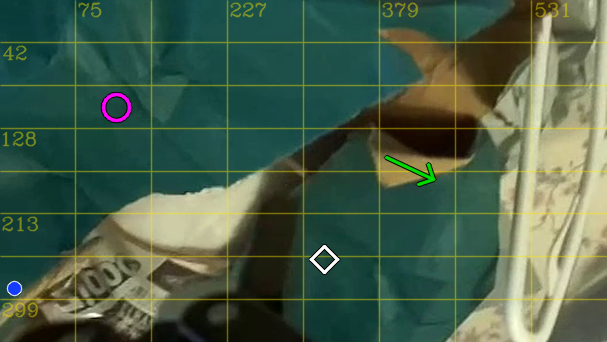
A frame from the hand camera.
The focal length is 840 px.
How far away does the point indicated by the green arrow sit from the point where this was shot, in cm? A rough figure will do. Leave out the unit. 37
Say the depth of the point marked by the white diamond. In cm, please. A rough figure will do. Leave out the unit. 42
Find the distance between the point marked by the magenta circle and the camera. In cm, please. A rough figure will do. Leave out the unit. 37
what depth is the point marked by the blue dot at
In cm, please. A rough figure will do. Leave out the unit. 41
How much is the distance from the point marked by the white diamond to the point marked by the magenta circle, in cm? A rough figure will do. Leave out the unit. 13
